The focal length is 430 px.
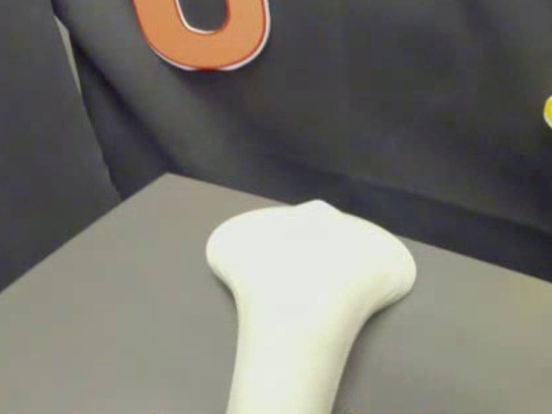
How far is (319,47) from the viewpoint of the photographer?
52.4cm

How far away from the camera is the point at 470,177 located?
20.38 inches

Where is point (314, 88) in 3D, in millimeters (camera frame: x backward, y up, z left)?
(-565, 187, -53)

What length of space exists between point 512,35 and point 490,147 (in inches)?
6.55

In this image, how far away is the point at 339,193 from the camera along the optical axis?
0.64 metres

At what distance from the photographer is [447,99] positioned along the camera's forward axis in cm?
47.8

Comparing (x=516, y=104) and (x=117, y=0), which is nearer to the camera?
(x=516, y=104)

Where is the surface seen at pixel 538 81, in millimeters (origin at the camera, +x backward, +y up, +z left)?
(-404, 174, -300)

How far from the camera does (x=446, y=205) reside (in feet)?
1.83

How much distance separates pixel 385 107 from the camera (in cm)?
52.9

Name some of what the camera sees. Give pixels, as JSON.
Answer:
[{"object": "garment steamer", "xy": [281, 412]}]

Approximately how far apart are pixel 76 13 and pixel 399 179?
0.67 metres

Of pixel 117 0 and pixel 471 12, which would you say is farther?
pixel 117 0

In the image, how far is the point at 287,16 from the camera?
51.9 cm

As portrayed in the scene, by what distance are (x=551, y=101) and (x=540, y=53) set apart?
6.6cm

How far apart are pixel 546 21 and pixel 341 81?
285 millimetres

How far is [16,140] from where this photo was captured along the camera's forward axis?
27.73 inches
